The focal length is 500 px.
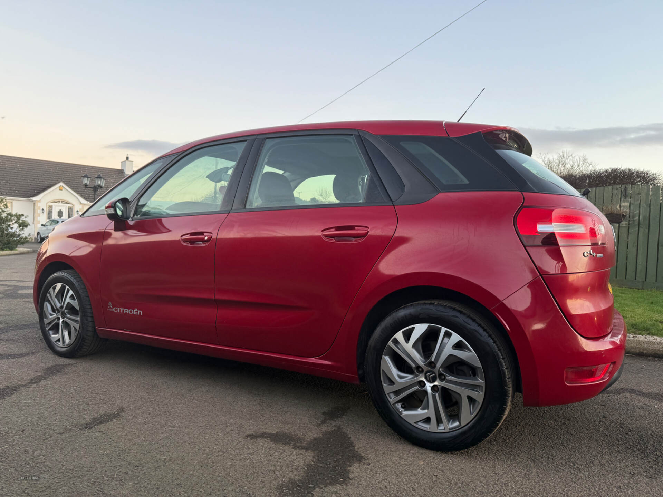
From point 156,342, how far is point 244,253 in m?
1.10

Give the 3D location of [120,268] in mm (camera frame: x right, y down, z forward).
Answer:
(-1546, 143, 3688)

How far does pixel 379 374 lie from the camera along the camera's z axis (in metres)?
2.57

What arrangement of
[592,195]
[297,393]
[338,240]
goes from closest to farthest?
1. [338,240]
2. [297,393]
3. [592,195]

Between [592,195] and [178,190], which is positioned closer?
[178,190]

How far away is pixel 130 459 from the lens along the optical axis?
2.33 m

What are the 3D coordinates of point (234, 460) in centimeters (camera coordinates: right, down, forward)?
(-45, 99, 234)

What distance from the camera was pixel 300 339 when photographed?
112 inches

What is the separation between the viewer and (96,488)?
2068 mm

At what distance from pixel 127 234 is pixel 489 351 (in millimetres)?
2662

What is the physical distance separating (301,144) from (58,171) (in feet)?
160

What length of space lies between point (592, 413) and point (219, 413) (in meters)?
2.22

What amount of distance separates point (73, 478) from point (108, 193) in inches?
101

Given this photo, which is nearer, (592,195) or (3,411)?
(3,411)

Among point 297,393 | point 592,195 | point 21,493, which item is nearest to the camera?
point 21,493

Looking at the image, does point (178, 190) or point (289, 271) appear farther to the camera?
point (178, 190)

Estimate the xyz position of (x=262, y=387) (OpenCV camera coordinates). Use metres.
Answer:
(-0.46, 0.94, 3.41)

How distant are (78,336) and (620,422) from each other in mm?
3806

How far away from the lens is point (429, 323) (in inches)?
96.5

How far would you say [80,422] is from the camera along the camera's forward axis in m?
2.74

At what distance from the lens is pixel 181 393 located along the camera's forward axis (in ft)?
10.7

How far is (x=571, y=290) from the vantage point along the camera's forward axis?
7.45 feet

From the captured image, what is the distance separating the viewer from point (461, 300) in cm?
245
